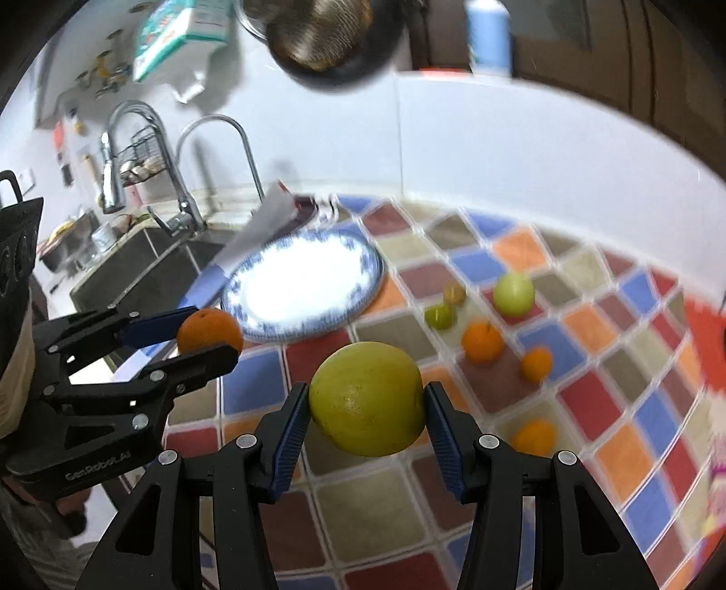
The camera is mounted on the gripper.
Can you estimate how far the large yellow-green fruit at (368, 404) is from the sink at (136, 268)? -> About 76.2 cm apart.
Can you estimate how far the point at (512, 99) is from the point at (491, 363)? -> About 34.0 cm apart.
Can you estimate how far the point at (512, 367) is from the point at (227, 326)? -> About 24.9 cm apart.
Can you estimate how far the point at (345, 176) is from the point at (142, 427)? -> About 47.9 cm apart.
The sink at (136, 268) closer than the large yellow-green fruit at (368, 404)? -> no
I'd like the distance from the camera to the point at (512, 367). -> It's about 24.6 cm away.
depth of the point at (230, 307) -> About 32.8 cm.
What depth would a depth sensor at the camera report for the point at (345, 176)? -> Close to 45.4 cm.
